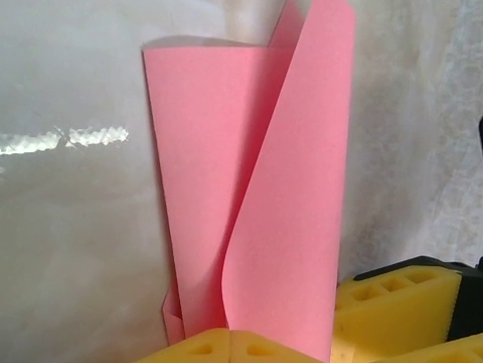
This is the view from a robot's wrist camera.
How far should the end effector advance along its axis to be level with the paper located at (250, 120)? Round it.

Roughly 3 cm.

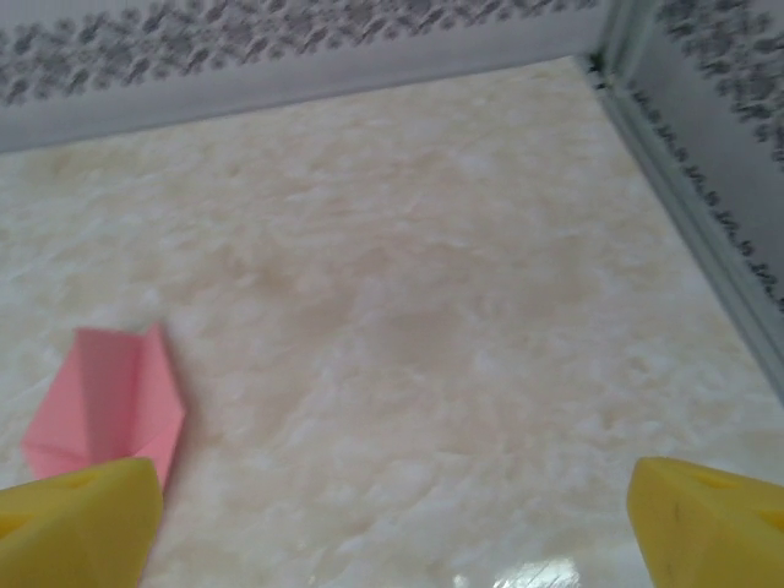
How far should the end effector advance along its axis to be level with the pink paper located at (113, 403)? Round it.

Roughly 20 cm.

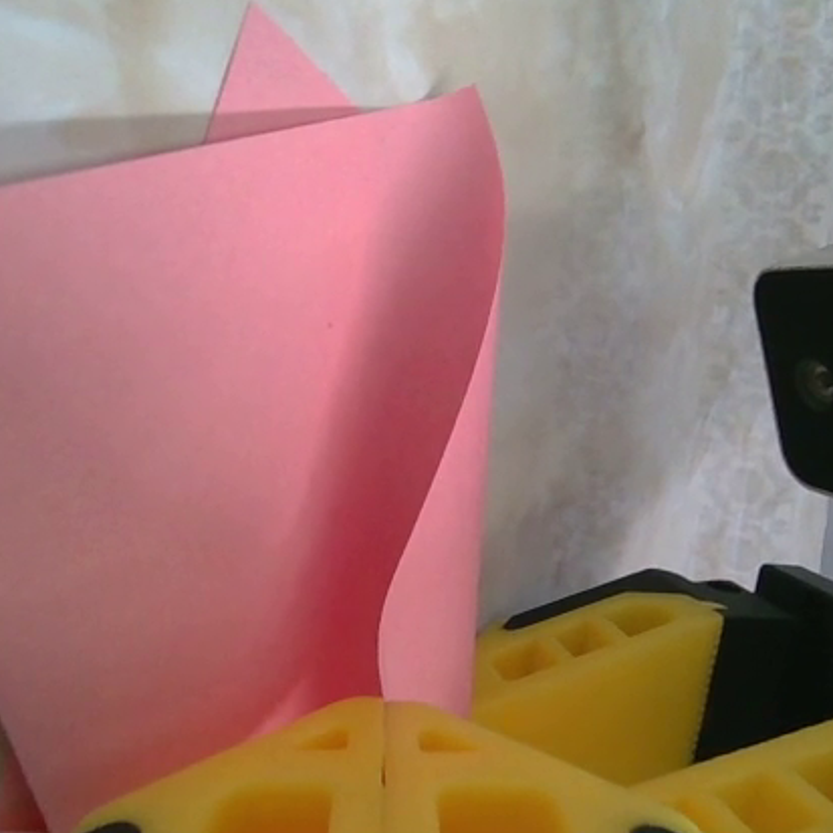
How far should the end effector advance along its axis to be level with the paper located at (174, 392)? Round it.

Roughly 1 cm.

